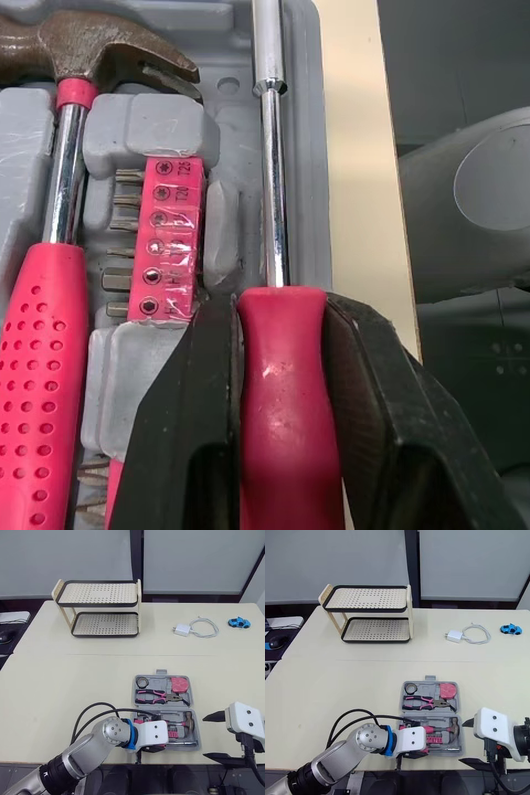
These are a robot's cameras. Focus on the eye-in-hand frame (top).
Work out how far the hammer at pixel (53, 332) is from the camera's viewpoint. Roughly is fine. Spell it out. one hundred three millimetres
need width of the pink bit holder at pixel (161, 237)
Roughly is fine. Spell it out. sixteen millimetres
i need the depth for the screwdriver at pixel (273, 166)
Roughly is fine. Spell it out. one hundred eleven millimetres
